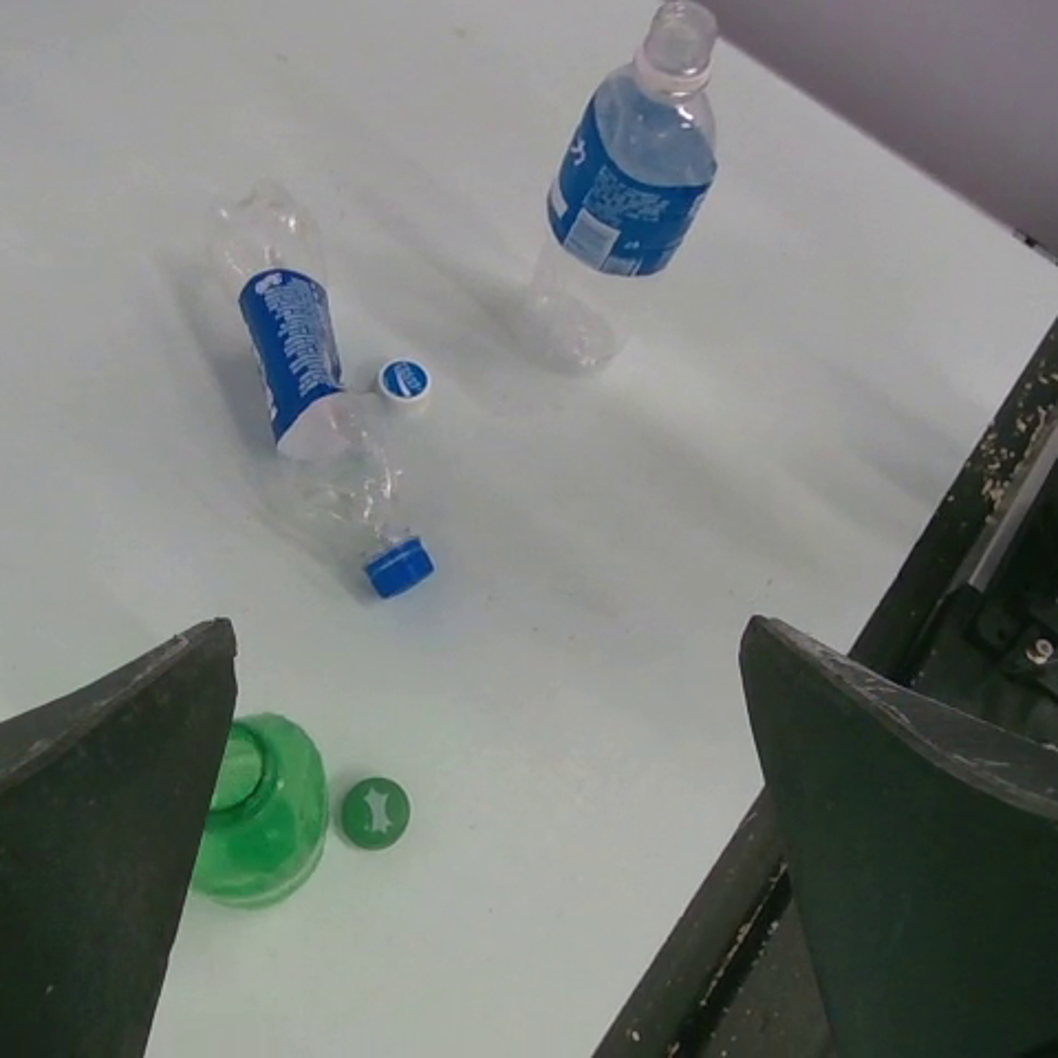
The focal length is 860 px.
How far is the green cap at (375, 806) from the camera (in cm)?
36.9
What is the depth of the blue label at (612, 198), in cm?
40.6
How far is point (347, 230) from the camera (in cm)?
53.1
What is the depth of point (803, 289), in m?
0.581
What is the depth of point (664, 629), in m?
0.453
